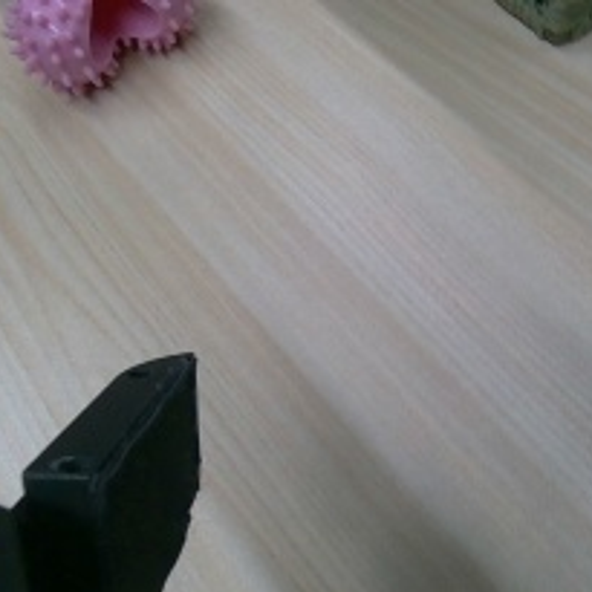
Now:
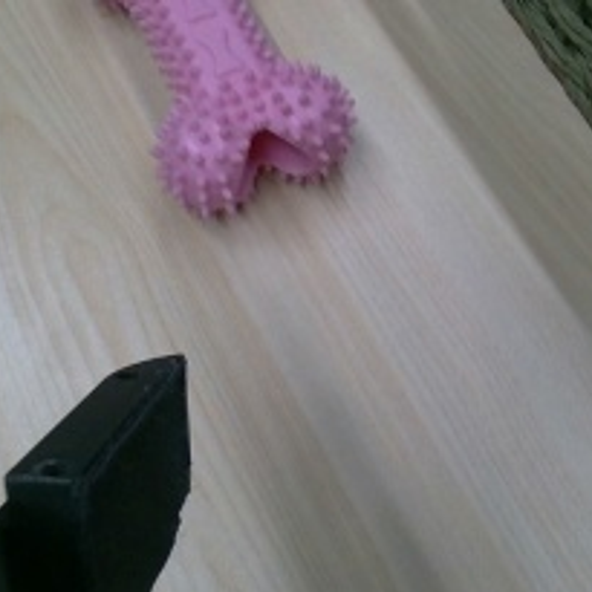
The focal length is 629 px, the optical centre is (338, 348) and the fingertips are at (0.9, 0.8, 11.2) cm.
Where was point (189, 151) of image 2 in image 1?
[31, 15]
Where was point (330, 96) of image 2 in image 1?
out of view
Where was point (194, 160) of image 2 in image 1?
[37, 21]
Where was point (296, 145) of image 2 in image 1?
[145, 4]
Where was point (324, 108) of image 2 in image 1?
out of view
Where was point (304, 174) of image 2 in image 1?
[161, 38]
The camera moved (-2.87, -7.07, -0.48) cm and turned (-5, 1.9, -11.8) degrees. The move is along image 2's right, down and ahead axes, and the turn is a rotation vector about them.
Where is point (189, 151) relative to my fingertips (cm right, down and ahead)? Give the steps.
Same point in image 1: (31, 15)
Lens distortion: small
With the camera's turn undone = (31, 15) rotated by (5, -1.9, 11.8) degrees = (73, -128)
Shift in y = -128 - 151 = -279 px
Pixels from centre = -128 - 348 = -476 px
Depth = (focal length · move down - pixels from centre · move ahead) / shift = (629 · (-7.07) - (-476) · (-0.48)) / (-279) = (-4447.03 - 228.48) / (-279) = -4675.51 / (-279) = 16.8 cm
Right of the camera = (x - centre x) · depth / focal length = (189 - 338) · 16.8 / 629 = -4.0 cm
Down from the camera = (y - centre y) · depth / focal length = (151 - 348) · 16.8 / 629 = -5.3 cm
From the fingertips = (right, down, depth) - fingertips = (-4.0, -5.3, 16.8) - (0.9, 0.8, 11.2) = (-4.9, -6.1, 5.6) cm
Between the fingers? no
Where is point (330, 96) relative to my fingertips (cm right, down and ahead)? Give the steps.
Same point in image 1: out of view, so can't triangulate
Depth ≈ 17.3 cm
Right of the camera = (x - centre x) · depth / focal length = (330 - 338) · 17.3 / 629 = -0.2 cm
Down from the camera = (y - centre y) · depth / focal length = (96 - 348) · 17.3 / 629 = -6.9 cm
From the fingertips = (right, down, depth) - fingertips = (-0.2, -6.9, 17.3) - (0.9, 0.8, 11.2) = (-1.1, -7.7, 6.1) cm
Between the fingers? no
